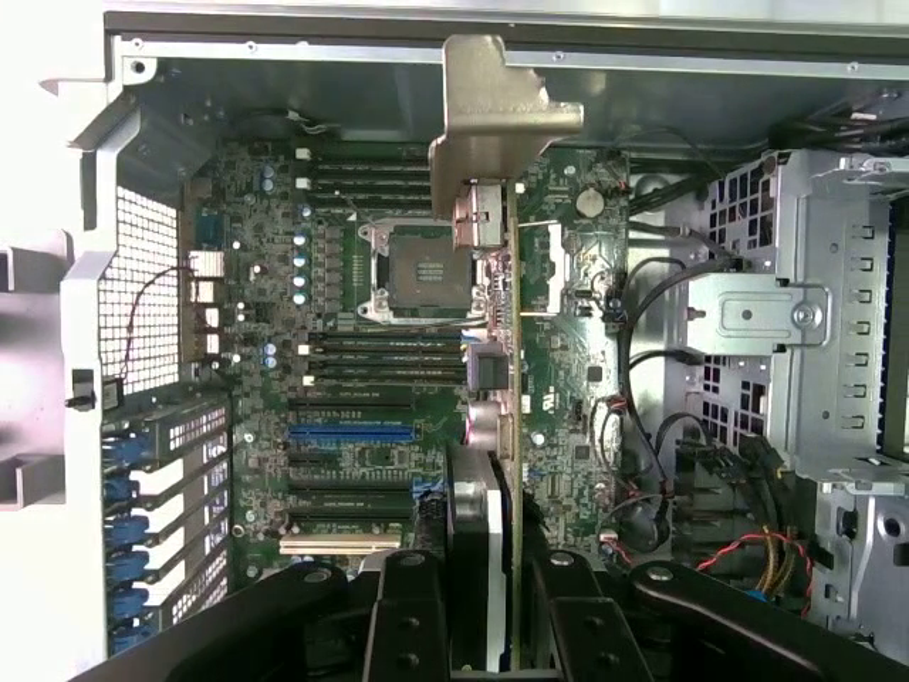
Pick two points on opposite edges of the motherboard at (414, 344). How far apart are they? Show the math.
Real size ≈ 28.5 cm
Endpoints: (222, 364), (616, 324)
Size in pixels = √((616 − 222)² + (364 − 324)²) = 396 px
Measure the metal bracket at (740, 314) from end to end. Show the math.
Real size ≈ 8.3 cm
Endpoints: (689, 314), (827, 314)
Size in pixels = 827 − 689 = 138 px
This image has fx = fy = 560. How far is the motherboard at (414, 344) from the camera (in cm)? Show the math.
Distance from the camera = focal length × real size / size in pixels = 560 × 28.5 / 396 = 40.3 cm
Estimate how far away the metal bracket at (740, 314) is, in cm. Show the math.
Distance from the camera = focal length × real size / size in pixels = 560 × 8.3 / 138 = 33.7 cm
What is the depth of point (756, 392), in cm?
34.8
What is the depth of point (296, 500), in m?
0.408
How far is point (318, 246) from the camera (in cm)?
39.7
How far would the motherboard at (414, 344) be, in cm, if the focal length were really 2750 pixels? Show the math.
Distance from the camera = focal length × real size / size in pixels = 2750 × 28.5 / 396 = 197.9 cm
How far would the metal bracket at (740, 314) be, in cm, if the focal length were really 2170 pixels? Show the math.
Distance from the camera = focal length × real size / size in pixels = 2170 × 8.3 / 138 = 130.5 cm
